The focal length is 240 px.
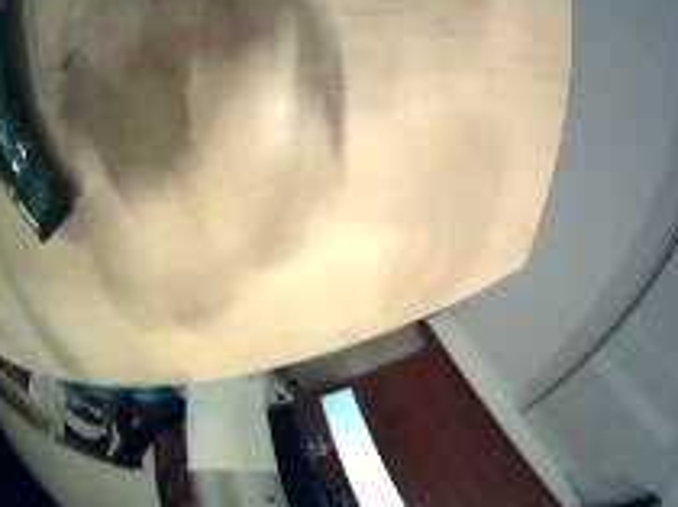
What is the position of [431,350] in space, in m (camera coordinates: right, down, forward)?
(0.567, 0.645, 1.474)

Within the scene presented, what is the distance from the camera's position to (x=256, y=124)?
0.092m

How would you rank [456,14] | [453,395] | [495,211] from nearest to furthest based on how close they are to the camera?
[456,14] < [495,211] < [453,395]

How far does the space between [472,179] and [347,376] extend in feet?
5.169

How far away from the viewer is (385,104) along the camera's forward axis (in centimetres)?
9.9

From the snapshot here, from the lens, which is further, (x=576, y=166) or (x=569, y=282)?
(x=569, y=282)

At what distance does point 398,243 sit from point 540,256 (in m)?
0.816

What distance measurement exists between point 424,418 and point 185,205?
152.9cm

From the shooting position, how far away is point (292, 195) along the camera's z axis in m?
0.117

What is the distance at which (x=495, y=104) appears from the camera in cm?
10.9

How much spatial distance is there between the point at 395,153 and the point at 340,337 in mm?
155

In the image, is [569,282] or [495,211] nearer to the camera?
[495,211]

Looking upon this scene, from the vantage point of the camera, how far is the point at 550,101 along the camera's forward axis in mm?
115

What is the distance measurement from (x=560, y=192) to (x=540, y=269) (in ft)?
0.976

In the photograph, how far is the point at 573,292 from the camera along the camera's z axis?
55.7 centimetres

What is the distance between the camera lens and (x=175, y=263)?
0.124m

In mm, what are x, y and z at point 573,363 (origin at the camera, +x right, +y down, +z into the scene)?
(802, 455, 598)

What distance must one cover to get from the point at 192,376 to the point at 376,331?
0.170 meters

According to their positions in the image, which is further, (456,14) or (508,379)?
(508,379)

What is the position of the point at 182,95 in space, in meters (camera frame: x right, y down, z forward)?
(-0.067, -0.060, 0.077)

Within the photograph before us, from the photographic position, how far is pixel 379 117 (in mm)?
102

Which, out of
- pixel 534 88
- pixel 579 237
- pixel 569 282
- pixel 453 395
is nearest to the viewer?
pixel 534 88

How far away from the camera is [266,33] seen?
0.069 m
